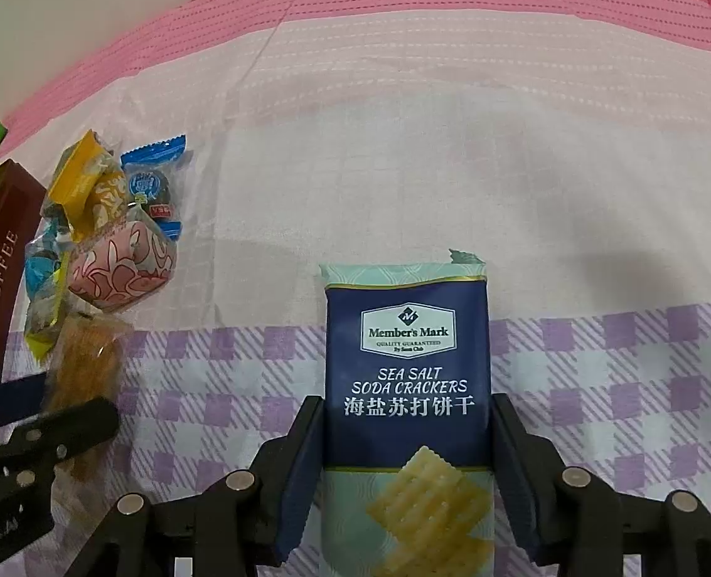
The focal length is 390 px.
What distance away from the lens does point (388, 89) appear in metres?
0.165

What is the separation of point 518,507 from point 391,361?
56mm

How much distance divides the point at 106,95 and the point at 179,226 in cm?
19.2

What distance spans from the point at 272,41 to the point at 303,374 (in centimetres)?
19.6

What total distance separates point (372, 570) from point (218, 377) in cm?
8.6

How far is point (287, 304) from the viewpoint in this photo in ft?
0.461

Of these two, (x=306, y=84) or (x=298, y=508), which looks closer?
(x=298, y=508)

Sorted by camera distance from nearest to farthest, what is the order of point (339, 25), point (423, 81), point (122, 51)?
point (423, 81)
point (339, 25)
point (122, 51)

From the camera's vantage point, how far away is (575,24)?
0.533 ft

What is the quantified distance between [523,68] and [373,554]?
0.211 m

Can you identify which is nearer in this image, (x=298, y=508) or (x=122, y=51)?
(x=298, y=508)

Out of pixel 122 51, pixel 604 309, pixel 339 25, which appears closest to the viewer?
pixel 604 309

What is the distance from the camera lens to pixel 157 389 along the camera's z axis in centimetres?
13.8

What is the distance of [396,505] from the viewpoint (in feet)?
0.309

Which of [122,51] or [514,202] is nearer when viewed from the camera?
[514,202]

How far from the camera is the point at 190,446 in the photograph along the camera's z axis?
12.6 centimetres

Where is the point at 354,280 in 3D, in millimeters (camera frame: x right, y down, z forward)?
(0, -3, 126)

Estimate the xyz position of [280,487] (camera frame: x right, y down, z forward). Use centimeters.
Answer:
(-1.8, 4.3, 7.6)

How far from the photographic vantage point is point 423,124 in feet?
0.517

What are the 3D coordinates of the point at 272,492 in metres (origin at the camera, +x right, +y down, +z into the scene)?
(-0.019, 0.044, 0.075)

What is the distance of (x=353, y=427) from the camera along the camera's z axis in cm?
10.7

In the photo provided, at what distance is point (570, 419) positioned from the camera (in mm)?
108

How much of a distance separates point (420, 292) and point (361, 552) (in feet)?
0.270
